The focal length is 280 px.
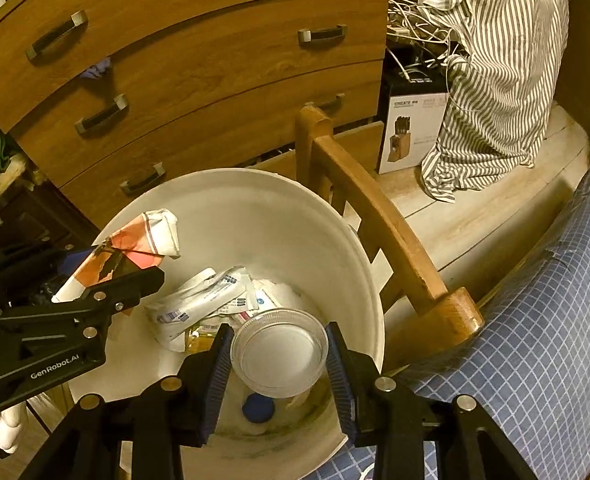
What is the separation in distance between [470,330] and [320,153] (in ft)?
0.62

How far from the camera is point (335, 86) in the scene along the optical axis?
1.778 ft

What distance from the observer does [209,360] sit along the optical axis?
0.293ft

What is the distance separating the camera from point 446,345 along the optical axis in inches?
6.26

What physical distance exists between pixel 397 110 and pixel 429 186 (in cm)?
28.9

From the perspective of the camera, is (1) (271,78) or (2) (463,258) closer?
(1) (271,78)

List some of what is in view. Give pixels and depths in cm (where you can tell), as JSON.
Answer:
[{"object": "cup", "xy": [133, 245], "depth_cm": 14.4}, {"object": "striped cloth", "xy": [498, 62]}, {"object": "bucket", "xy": [366, 277], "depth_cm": 17.2}, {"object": "small clear plastic lid", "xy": [279, 352]}, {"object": "blue cap", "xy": [258, 407], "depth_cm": 26.2}, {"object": "blue checked bedcover", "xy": [553, 336]}]

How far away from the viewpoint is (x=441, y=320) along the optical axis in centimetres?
16.1

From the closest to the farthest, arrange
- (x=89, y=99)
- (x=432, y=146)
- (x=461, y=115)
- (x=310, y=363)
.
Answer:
(x=310, y=363), (x=89, y=99), (x=461, y=115), (x=432, y=146)

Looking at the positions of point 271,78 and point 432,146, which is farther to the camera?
point 432,146

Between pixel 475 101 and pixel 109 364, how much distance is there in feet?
3.23

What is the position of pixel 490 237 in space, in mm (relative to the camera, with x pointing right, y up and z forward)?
(633, 20, 754)

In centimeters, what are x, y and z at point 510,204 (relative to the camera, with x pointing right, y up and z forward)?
(79.7, 14.8, 81.2)

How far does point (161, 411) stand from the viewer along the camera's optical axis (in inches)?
2.33

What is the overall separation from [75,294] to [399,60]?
0.80 metres

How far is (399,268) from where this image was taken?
0.20 m

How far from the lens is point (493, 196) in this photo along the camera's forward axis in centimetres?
82.6

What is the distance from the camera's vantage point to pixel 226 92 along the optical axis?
0.45 metres
